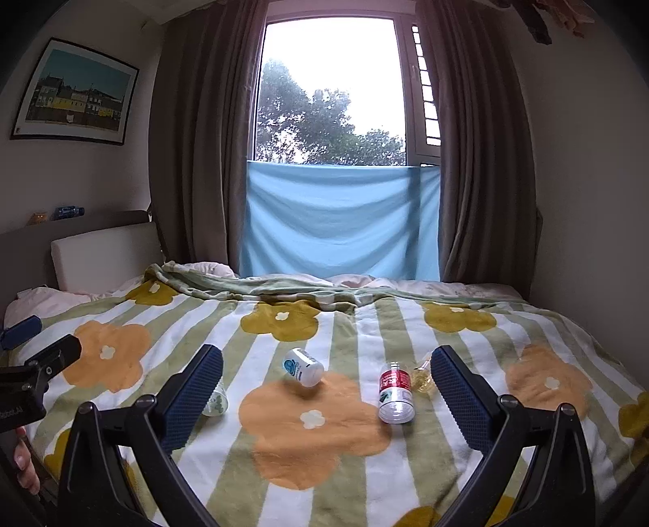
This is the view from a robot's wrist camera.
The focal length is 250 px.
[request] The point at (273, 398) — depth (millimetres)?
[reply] 448 mm
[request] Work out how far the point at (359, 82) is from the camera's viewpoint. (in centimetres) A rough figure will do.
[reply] 110 cm
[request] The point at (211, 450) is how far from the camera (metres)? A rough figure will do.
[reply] 0.30 m
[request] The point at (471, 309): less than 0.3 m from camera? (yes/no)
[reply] no
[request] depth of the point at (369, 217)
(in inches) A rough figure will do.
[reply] 50 in
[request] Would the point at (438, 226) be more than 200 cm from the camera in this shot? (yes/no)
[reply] no
